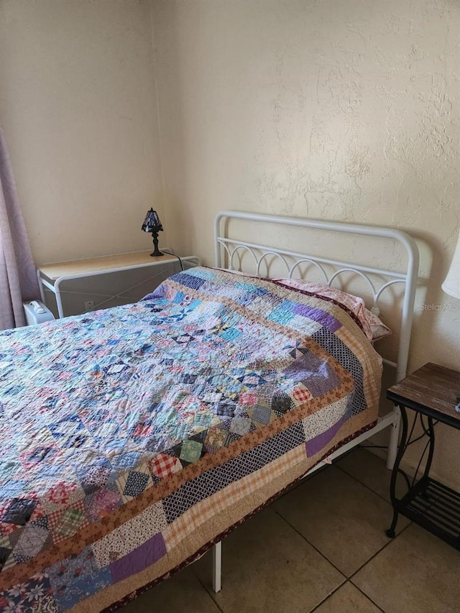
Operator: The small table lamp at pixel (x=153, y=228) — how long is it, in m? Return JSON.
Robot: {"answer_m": 0.259}
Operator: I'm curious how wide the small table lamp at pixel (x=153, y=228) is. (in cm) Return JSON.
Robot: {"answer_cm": 11.3}
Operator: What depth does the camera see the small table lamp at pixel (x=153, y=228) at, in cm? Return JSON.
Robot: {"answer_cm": 298.0}
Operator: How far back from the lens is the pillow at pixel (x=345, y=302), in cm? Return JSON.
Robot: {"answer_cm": 201.8}
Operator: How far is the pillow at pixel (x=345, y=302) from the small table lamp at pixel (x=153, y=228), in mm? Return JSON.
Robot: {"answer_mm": 1359}
